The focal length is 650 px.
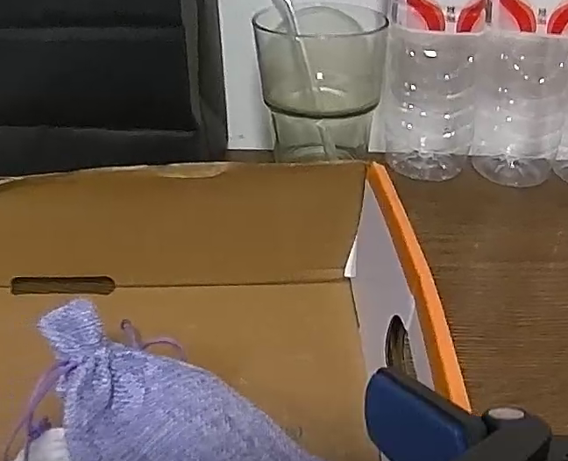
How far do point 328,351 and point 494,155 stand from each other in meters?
0.219

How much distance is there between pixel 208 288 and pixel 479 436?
0.251 m

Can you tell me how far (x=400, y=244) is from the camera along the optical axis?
26.0 centimetres

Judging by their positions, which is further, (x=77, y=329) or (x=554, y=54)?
(x=554, y=54)

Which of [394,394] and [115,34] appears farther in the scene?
[115,34]

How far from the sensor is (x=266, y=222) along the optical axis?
32.2 cm

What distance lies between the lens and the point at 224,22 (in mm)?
440

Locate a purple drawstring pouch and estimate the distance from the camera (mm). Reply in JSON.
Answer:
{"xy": [180, 445], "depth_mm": 207}

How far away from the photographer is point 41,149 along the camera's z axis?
0.373 metres

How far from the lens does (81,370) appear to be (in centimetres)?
22.5

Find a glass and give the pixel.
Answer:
[317,80]

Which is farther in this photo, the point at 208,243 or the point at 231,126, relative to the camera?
the point at 231,126

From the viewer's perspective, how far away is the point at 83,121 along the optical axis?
362mm

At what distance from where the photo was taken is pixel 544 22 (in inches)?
14.54

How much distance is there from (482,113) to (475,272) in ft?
0.392

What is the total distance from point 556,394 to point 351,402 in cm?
9.9

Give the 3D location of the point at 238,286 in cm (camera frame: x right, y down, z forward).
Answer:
(-2.3, 2.9, 34.1)

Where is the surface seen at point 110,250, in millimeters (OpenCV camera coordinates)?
(-89, 10, 327)

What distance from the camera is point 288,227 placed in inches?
12.76
